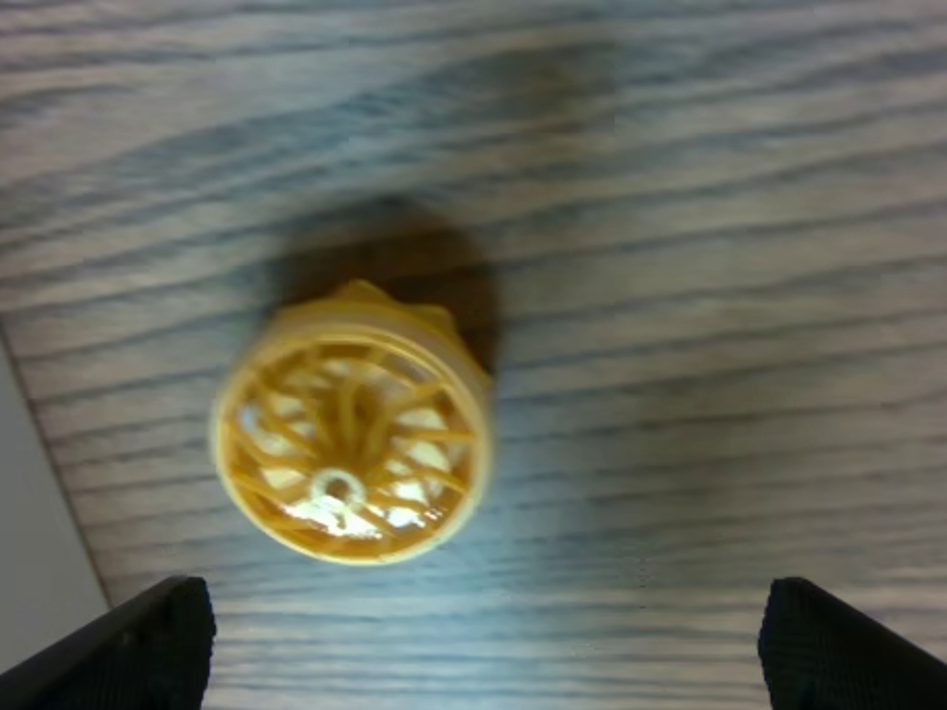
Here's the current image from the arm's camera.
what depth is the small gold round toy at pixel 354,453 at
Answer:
About 11.4 cm.
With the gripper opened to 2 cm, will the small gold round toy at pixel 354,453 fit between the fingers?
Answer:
No.
